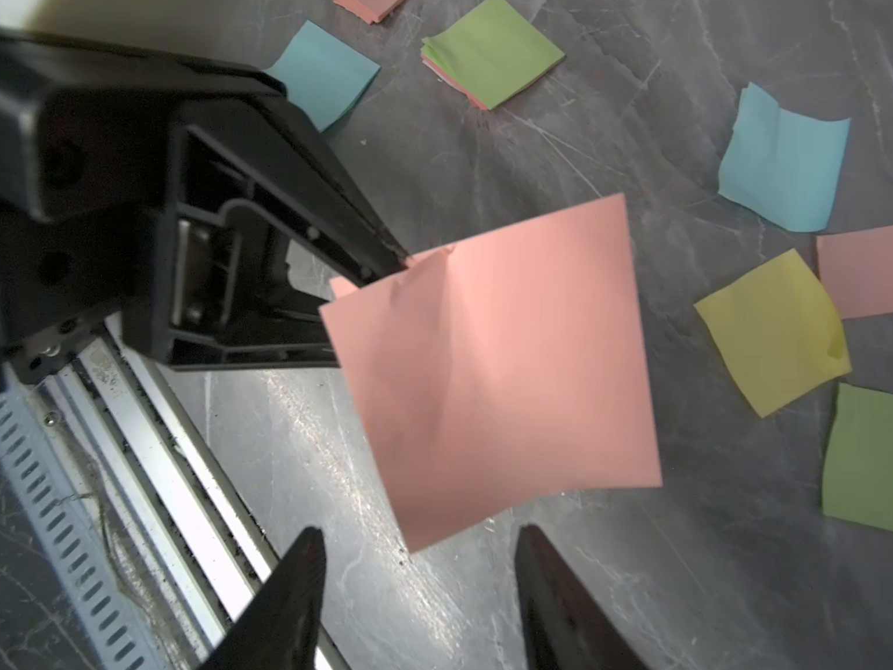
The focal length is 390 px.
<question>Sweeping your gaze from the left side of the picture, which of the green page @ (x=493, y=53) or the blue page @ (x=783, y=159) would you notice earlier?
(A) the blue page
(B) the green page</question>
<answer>(B)</answer>
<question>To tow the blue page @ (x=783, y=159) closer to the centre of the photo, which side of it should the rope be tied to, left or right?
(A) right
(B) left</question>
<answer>(B)</answer>
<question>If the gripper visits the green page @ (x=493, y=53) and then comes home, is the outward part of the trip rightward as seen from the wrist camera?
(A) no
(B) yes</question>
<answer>(B)</answer>
